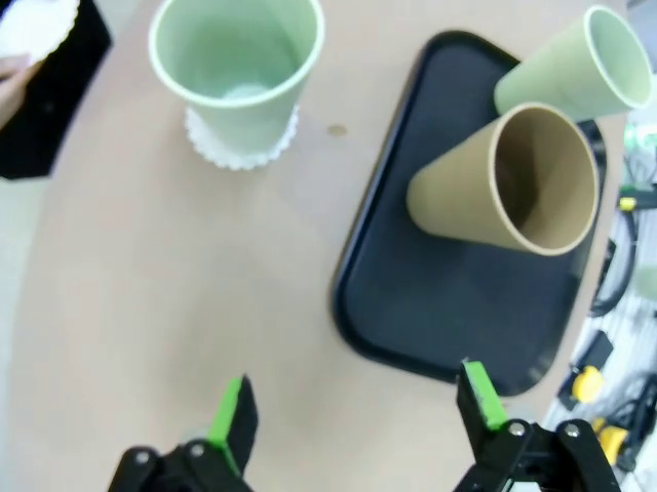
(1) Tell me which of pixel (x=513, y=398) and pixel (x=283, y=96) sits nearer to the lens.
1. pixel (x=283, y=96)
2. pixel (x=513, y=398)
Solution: 1. pixel (x=283, y=96)
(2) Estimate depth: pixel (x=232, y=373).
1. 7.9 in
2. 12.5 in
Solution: 2. 12.5 in
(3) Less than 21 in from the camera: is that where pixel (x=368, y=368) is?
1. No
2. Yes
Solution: 2. Yes
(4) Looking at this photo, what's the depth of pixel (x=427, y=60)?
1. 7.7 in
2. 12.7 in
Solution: 2. 12.7 in
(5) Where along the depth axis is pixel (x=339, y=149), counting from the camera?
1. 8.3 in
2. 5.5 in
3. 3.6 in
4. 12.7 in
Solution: 4. 12.7 in
